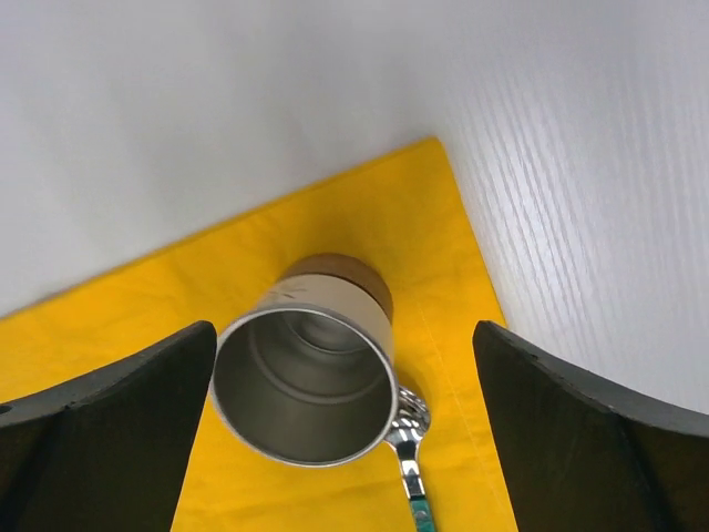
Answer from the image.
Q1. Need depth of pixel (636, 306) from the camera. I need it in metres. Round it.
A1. That's 0.23m.

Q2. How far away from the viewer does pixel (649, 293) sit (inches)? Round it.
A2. It's 9in away.

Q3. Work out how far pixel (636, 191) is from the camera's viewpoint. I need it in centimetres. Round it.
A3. About 21cm from the camera.

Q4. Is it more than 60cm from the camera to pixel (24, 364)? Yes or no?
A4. no

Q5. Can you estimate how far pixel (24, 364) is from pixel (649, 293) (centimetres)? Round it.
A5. Close to 39cm.

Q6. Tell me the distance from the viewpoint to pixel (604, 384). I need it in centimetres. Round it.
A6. 9cm or so.

